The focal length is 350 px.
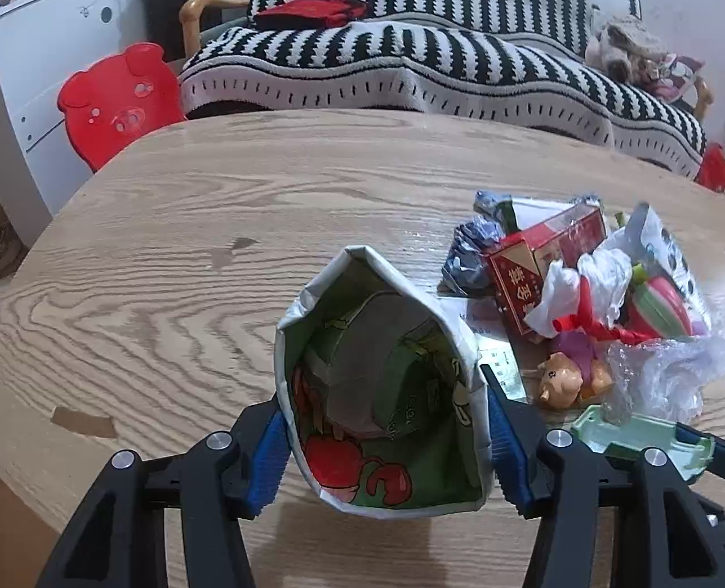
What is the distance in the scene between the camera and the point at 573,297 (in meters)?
0.156

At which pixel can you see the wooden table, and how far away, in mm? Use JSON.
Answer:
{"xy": [159, 270], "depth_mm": 247}

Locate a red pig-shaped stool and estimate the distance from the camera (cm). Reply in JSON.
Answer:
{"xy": [114, 102], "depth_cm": 58.8}

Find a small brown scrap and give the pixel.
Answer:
(83,422)

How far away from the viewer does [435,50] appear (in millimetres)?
672

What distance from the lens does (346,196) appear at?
302 mm

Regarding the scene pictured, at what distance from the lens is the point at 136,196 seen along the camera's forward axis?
31.5cm

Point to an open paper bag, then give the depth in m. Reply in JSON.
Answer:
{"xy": [385, 383], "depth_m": 0.100}

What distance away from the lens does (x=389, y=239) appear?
26.6cm

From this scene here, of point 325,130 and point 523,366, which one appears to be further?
point 325,130

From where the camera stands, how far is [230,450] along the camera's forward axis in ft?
0.237

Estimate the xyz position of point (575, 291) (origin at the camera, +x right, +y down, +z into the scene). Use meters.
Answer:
(0.111, -0.001, 0.156)

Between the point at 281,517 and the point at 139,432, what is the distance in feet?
0.331

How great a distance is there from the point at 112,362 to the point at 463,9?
4.488 feet

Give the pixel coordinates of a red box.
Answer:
(542,259)

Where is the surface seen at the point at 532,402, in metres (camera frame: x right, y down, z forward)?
(0.100, 0.065, 0.181)

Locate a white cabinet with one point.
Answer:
(47, 62)

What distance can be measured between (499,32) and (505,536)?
1371 millimetres

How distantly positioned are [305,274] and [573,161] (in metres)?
0.377

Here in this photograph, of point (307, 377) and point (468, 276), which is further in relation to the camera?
point (468, 276)

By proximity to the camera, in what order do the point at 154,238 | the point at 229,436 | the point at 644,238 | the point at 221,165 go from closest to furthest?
1. the point at 229,436
2. the point at 644,238
3. the point at 154,238
4. the point at 221,165

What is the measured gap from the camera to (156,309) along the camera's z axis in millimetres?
222

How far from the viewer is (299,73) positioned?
0.704 metres
